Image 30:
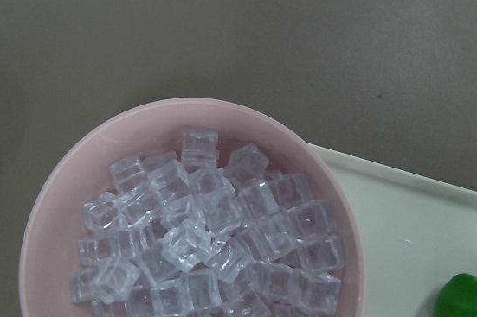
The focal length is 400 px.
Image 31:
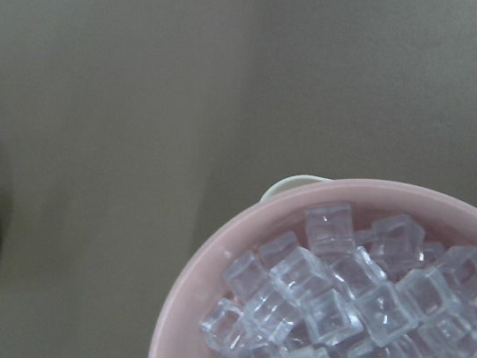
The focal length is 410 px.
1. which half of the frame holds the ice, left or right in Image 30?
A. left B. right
A
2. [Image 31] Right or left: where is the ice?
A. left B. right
B
